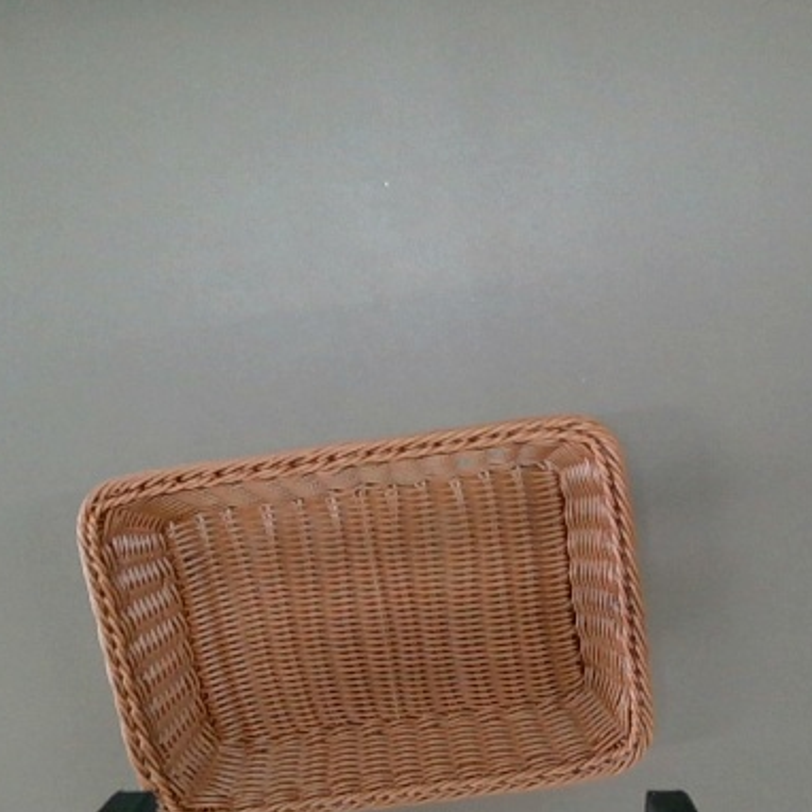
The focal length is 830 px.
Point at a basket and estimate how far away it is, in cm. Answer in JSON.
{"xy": [390, 621], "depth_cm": 57.9}
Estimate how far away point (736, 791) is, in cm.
61.2
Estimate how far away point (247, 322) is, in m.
0.55
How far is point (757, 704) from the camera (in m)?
0.60
